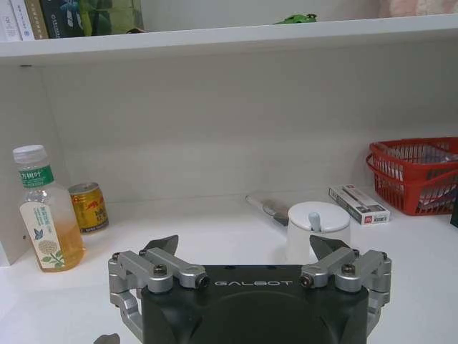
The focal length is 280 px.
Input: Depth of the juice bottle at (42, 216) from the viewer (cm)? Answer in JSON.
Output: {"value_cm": 42.4}
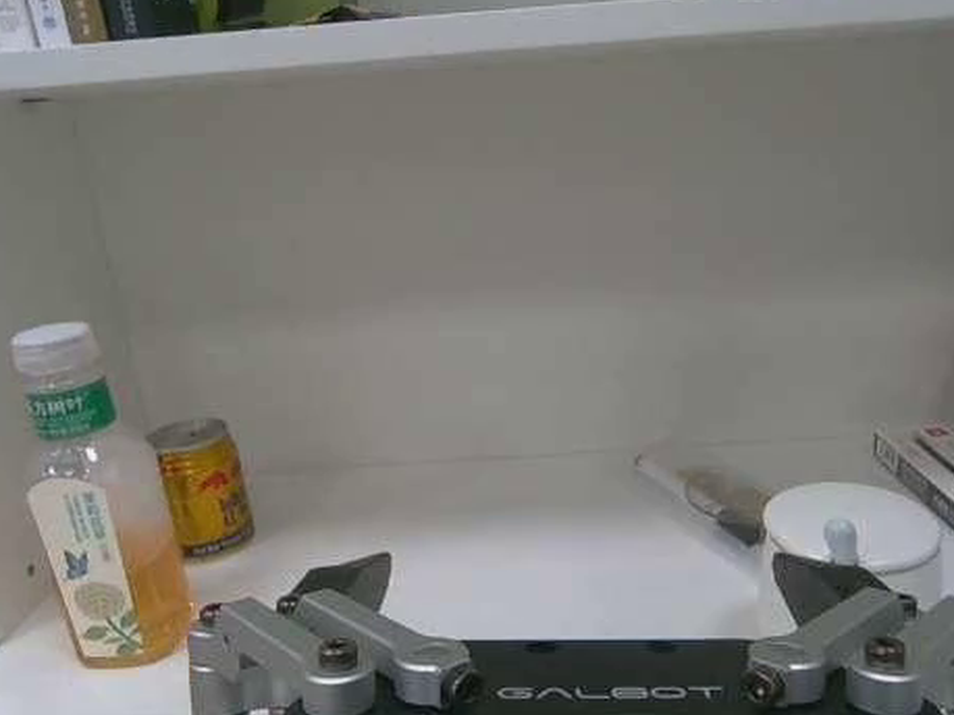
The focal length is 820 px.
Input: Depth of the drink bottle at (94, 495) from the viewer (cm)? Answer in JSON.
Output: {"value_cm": 45.0}
